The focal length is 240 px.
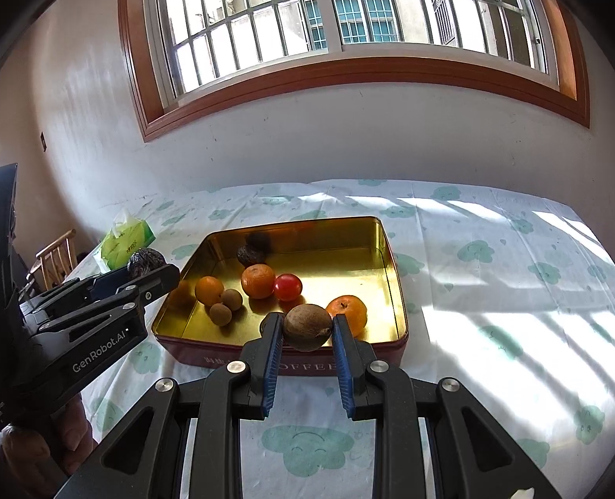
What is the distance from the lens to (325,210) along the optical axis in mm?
416

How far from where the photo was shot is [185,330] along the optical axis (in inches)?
9.76

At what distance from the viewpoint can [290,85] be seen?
0.514 metres

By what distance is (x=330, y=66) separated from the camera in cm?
45.5

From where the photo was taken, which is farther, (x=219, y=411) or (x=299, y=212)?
(x=299, y=212)

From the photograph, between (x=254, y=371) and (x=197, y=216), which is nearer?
(x=254, y=371)

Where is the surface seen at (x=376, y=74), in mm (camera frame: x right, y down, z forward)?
(159, -410, 436)

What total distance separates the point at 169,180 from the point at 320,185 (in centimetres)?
69.8

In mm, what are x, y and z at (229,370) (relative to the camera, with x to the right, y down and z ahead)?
(-27, 41, 72)

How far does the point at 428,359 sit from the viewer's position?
177 mm

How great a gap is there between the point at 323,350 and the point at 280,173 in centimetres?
61.5

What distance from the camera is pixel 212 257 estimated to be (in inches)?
12.93

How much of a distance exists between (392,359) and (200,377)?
7.09 inches

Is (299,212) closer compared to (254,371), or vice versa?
(254,371)

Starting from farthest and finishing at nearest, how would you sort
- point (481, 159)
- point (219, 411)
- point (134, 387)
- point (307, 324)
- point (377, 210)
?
point (481, 159) → point (377, 210) → point (134, 387) → point (307, 324) → point (219, 411)

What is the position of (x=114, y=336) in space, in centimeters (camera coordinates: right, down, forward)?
(-8.5, 3.7, 7.5)

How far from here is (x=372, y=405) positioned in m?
0.060

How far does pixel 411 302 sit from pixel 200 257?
0.865ft

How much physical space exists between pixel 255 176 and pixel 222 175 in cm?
12.9

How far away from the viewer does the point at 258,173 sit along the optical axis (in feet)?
2.327

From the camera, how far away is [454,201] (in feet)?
1.255

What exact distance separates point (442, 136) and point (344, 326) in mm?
583

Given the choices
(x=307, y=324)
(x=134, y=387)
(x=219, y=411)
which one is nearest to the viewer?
(x=219, y=411)
